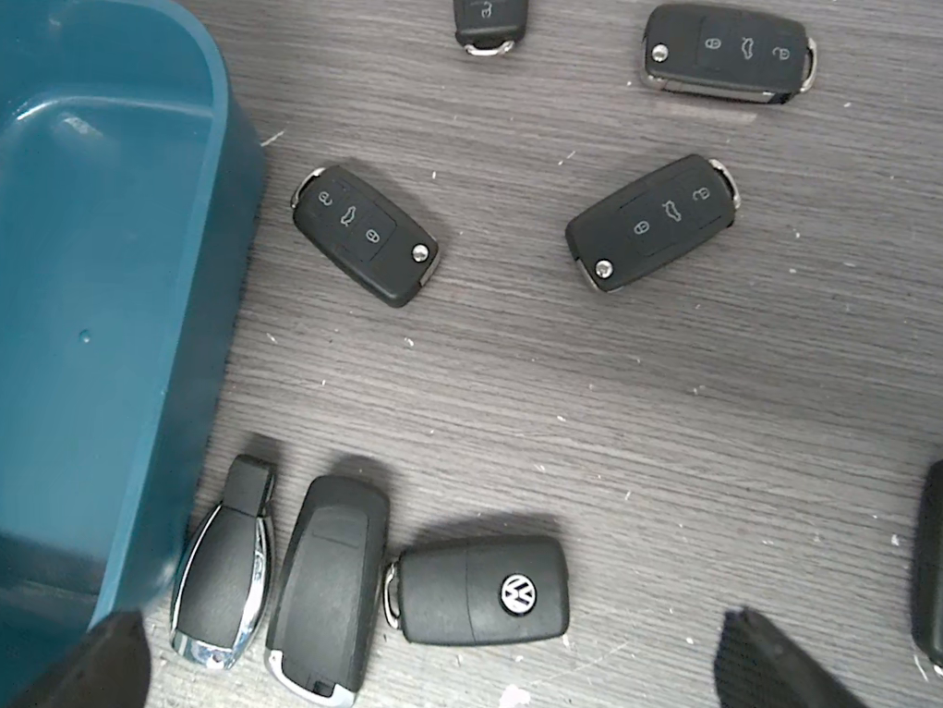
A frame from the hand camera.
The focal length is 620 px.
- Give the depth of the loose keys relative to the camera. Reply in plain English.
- The loose keys has a depth from the camera of 0.227 m.
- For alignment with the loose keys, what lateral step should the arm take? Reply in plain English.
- To be in line with the loose keys, the fingertips should slide 0.009 m to the right.
